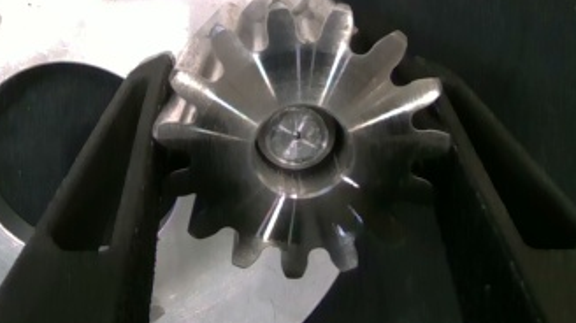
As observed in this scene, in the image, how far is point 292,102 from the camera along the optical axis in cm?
9.3

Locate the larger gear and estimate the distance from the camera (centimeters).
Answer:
(299,141), 9.5 centimeters

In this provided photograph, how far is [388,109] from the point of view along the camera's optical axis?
0.308 ft

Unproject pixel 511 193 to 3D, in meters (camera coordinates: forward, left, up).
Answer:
(0.092, -0.034, -0.005)

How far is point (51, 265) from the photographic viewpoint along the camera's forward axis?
72 mm

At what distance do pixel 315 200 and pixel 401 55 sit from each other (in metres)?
0.029

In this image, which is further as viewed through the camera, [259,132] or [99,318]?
[259,132]

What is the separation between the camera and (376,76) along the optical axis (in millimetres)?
96

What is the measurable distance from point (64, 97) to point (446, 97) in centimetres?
8.6

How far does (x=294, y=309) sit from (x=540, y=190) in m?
0.074

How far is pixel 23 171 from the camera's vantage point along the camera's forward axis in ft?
0.452

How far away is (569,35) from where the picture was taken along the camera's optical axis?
13.0 centimetres

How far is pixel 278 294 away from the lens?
0.473 ft

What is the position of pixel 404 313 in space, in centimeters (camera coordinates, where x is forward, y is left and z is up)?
(15.8, -3.0, -4.0)

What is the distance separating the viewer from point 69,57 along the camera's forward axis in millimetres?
121

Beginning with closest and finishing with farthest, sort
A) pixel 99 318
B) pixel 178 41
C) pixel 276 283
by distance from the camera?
pixel 99 318 → pixel 178 41 → pixel 276 283

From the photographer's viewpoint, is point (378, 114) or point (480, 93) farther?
point (480, 93)
